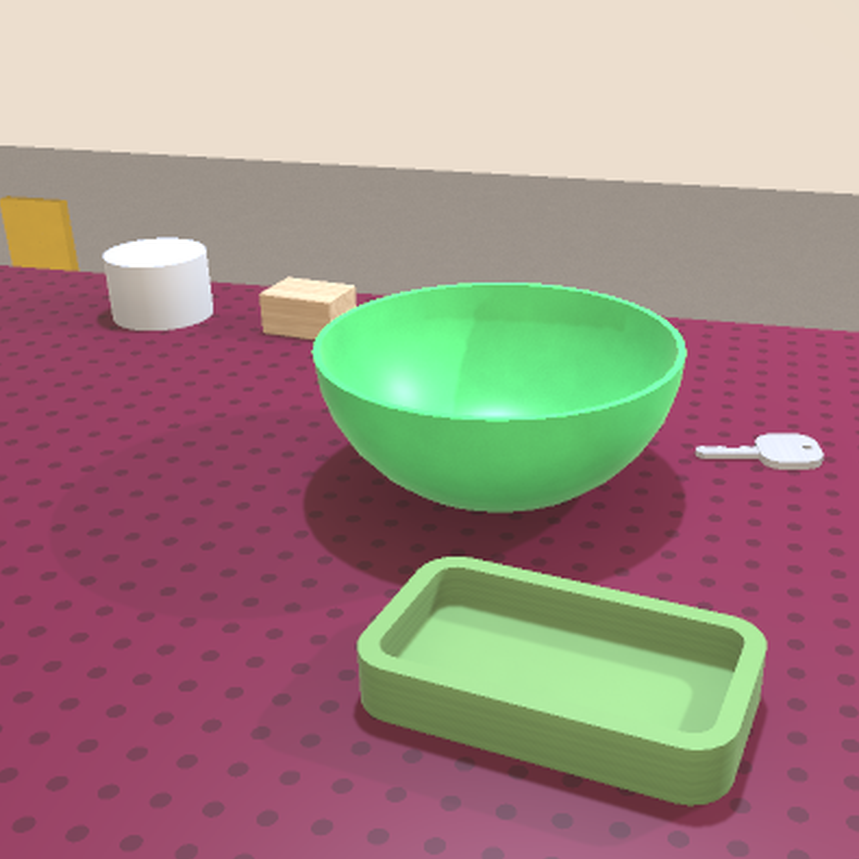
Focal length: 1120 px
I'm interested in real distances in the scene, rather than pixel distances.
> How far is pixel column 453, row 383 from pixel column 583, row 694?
Approximately 0.210 m.
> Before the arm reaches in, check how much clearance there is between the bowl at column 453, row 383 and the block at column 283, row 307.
Approximately 0.107 m.
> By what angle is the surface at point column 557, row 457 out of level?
Approximately 72 deg.
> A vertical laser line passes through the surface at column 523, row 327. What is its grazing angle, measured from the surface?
Approximately 18 deg.
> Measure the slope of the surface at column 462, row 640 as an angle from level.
Approximately 0 deg.
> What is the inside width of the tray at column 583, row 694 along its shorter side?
Approximately 0.052 m.
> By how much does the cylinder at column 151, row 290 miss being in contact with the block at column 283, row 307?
Approximately 0.042 m.
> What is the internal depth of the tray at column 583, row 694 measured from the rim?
Approximately 0.013 m.
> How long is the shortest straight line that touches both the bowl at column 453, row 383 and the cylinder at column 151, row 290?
Approximately 0.177 m.
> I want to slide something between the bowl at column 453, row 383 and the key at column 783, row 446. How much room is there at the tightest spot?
Approximately 0.032 m.
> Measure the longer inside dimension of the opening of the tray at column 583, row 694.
Approximately 0.103 m.
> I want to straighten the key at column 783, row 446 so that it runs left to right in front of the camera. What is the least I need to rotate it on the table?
Approximately 2 deg.
